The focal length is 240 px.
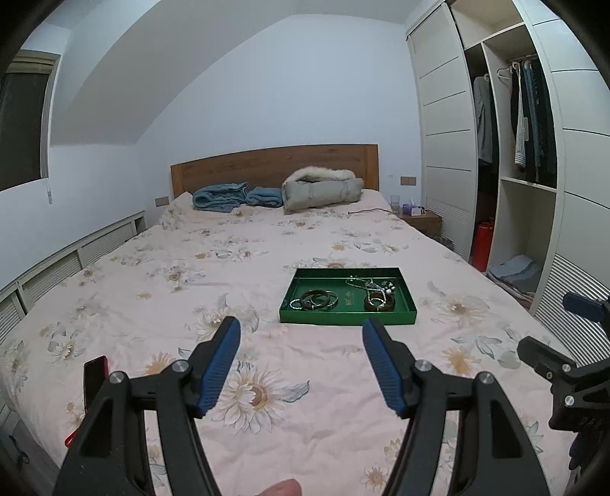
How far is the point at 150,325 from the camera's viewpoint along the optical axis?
1.576 ft

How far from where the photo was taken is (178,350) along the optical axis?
40.7 cm

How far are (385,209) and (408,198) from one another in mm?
770

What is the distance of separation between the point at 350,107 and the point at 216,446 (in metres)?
2.226

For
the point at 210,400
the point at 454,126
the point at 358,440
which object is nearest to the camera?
the point at 210,400

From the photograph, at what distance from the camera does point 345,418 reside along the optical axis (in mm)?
277

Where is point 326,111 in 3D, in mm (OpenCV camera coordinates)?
(212, -1245, 1733)

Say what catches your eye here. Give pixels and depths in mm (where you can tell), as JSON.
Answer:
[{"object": "dark bracelet", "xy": [377, 302]}, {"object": "red phone", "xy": [95, 375]}, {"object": "chain necklace", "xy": [360, 284]}, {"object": "grey fur-trimmed coat", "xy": [322, 188], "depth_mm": 1489}, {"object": "green tray", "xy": [345, 317], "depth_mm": 470}]

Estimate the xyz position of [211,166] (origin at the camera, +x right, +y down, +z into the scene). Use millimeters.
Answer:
(-803, -795, 1847)

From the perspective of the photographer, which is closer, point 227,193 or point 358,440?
point 358,440

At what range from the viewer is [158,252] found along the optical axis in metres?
1.020

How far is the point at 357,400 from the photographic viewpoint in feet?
0.997

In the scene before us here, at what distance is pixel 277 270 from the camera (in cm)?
74.7

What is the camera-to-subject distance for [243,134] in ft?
5.874

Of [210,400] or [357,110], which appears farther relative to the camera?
[357,110]

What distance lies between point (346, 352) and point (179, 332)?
1.206 ft

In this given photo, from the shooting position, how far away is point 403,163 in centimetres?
189.8

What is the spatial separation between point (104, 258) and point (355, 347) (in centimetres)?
131.1
